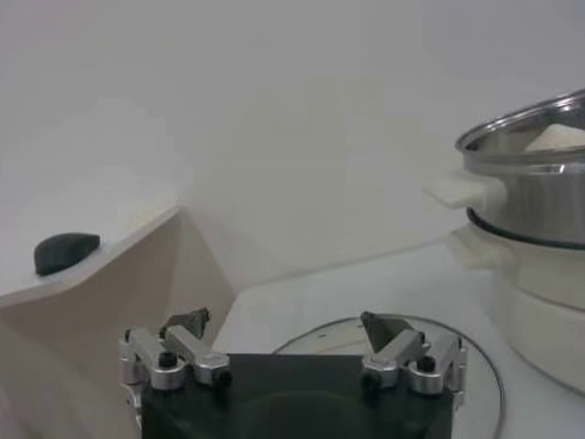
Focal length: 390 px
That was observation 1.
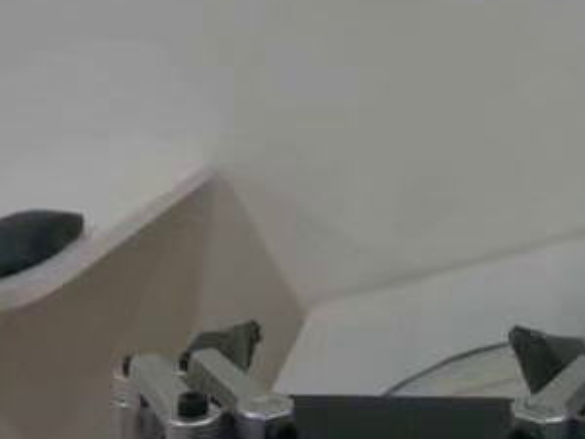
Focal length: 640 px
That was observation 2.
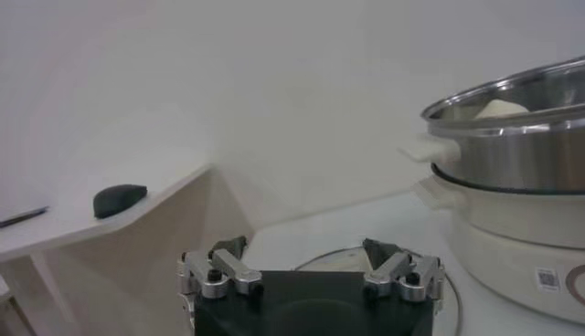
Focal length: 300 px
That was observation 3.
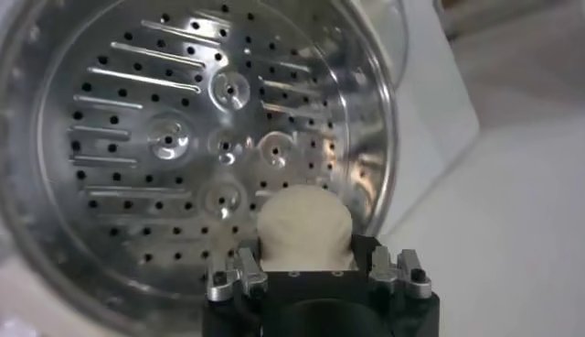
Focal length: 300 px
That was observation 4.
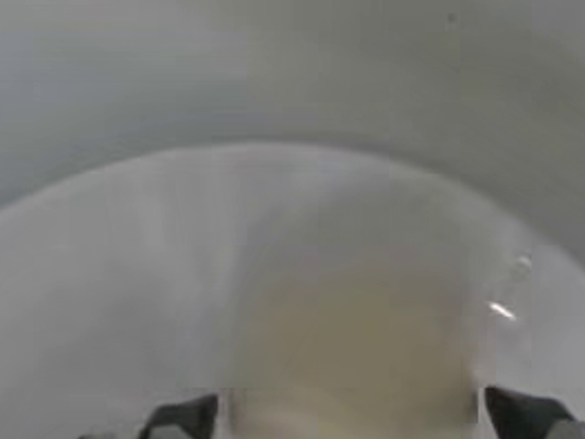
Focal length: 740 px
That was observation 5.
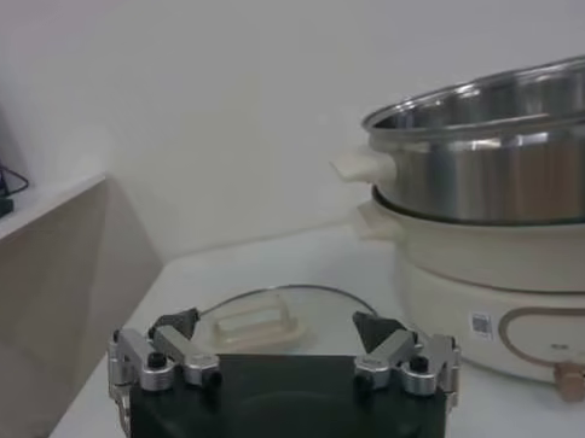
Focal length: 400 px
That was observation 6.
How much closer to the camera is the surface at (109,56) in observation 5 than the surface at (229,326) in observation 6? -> 0.232 meters
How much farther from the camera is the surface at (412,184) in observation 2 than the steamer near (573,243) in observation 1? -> 0.430 meters
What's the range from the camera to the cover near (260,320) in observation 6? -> ~0.465 meters
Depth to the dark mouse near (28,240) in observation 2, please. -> ~0.556 meters
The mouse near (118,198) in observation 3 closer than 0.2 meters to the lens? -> No
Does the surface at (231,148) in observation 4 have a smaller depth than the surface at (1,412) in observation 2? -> Yes
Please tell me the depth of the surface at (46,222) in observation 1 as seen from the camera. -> ~0.817 meters
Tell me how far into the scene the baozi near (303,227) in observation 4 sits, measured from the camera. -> ~0.212 meters
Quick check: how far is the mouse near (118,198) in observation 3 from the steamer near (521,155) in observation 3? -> ~0.568 meters
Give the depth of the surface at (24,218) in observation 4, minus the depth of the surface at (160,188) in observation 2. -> -0.538 meters
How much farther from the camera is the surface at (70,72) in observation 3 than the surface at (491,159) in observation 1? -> 0.410 meters
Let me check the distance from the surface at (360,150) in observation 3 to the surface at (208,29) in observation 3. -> ~0.440 meters
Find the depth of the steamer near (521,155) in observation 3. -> ~0.272 meters
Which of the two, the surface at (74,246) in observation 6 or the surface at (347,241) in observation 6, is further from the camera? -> The surface at (74,246) in observation 6
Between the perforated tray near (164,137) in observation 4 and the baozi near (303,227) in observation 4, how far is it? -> ~0.147 meters
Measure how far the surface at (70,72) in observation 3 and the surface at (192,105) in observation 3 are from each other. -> ~0.330 meters
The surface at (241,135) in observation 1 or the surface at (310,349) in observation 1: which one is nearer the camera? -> The surface at (310,349) in observation 1
